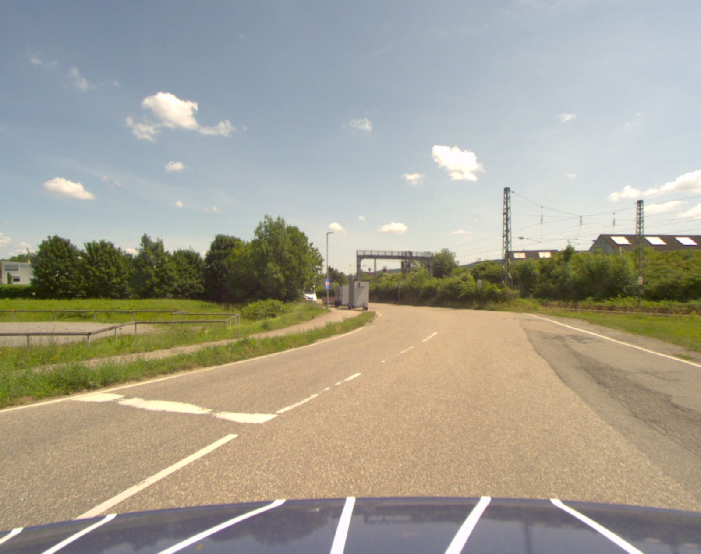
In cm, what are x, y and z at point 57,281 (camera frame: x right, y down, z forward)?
(-4599, 82, 6268)

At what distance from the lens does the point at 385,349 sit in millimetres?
12469

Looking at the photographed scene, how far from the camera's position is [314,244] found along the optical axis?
2138 inches

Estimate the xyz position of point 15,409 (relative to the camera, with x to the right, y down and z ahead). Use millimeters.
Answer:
(-5069, 2003, 5954)

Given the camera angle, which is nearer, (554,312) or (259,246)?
(554,312)

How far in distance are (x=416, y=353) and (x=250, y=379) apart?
16.7ft

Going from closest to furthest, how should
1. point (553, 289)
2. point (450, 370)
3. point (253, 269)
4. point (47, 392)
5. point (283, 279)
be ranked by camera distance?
1. point (47, 392)
2. point (450, 370)
3. point (283, 279)
4. point (253, 269)
5. point (553, 289)

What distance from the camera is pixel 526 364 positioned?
947 cm

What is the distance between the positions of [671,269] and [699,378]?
46.6 metres

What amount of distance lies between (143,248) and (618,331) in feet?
198

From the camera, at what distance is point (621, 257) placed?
155ft

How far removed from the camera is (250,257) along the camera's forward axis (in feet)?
149

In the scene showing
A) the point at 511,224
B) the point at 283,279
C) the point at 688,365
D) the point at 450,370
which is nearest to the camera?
the point at 450,370

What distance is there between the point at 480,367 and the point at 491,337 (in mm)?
6244

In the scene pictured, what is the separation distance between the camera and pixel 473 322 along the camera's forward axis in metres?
21.5

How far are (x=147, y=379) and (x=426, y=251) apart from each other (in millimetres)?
75074

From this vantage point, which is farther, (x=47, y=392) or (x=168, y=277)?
(x=168, y=277)

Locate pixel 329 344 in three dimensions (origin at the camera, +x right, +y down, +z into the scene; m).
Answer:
(-0.75, 2.39, 14.09)

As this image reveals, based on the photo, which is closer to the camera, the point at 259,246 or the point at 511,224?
the point at 511,224

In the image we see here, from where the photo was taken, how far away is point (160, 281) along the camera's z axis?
6703cm

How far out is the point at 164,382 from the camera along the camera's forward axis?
8.11 m

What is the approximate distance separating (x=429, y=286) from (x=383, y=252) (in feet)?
115

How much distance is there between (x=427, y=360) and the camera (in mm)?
10122
